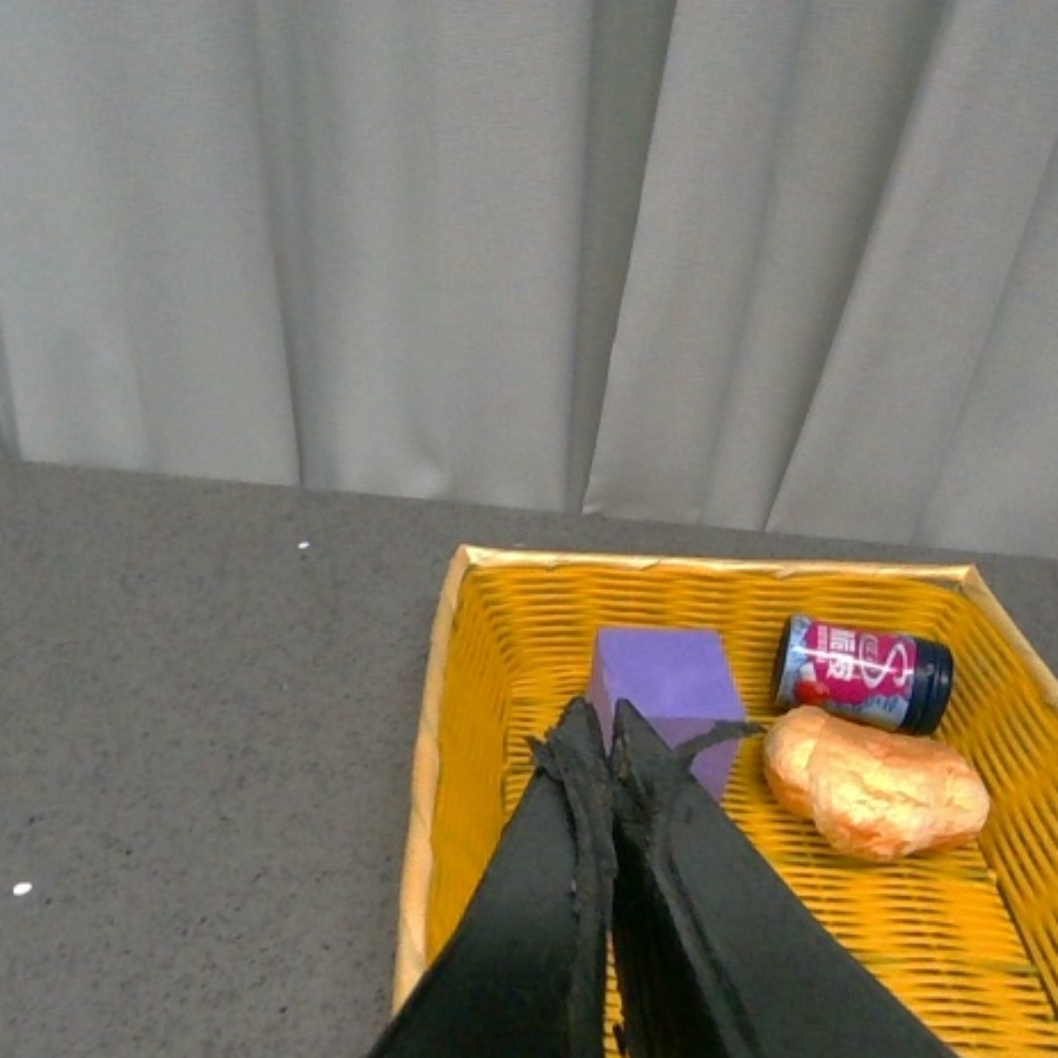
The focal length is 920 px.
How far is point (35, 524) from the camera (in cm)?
60.1
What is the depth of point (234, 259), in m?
0.55
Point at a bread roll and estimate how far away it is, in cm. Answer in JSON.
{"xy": [885, 794], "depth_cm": 37.6}
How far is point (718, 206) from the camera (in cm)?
50.3
